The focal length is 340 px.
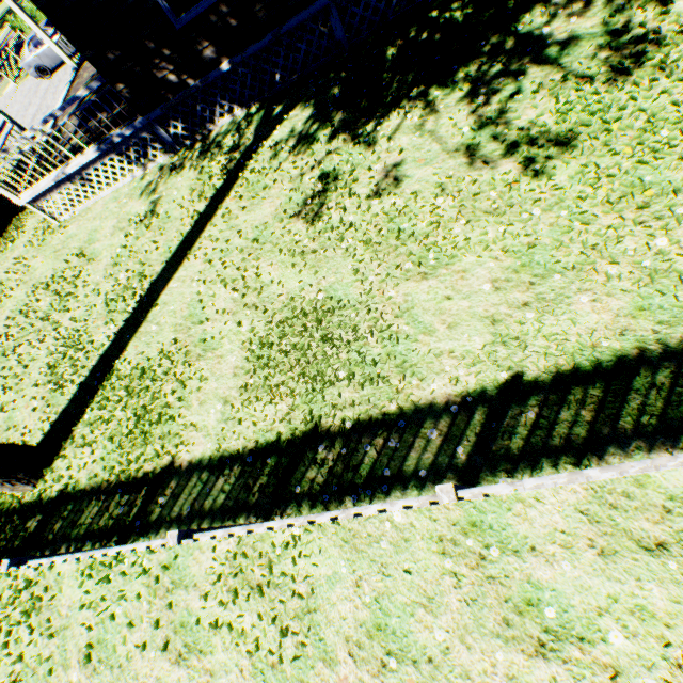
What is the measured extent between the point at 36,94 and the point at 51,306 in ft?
65.8

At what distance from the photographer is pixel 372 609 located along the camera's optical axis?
349cm

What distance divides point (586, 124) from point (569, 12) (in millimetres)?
2658

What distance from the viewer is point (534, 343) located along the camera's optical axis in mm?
3844

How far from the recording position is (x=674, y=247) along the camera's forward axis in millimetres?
3646

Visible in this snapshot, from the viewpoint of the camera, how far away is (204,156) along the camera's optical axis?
867 cm

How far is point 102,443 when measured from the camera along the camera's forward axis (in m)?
6.03

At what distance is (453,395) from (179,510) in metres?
4.13

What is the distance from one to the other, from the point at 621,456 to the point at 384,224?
413cm

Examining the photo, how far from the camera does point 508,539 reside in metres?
3.27

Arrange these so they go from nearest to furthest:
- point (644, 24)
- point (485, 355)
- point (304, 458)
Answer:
point (485, 355), point (304, 458), point (644, 24)

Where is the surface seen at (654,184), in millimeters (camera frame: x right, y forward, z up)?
(3638, 3967, 1828)

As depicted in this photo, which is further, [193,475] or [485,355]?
[193,475]

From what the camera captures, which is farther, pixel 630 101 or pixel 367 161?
pixel 367 161

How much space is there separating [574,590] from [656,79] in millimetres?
6094

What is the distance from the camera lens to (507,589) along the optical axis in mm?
3129

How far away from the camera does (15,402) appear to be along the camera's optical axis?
7.77 metres

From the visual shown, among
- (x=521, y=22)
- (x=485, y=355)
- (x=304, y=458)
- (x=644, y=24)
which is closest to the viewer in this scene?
(x=485, y=355)

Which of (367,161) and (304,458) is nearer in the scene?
(304,458)

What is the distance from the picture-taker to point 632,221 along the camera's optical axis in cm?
390

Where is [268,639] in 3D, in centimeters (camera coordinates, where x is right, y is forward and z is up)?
(-81, 378, -330)

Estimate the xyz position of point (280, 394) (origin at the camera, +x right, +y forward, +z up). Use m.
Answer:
(-0.88, 4.92, -0.76)

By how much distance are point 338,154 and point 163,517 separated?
6.76 metres
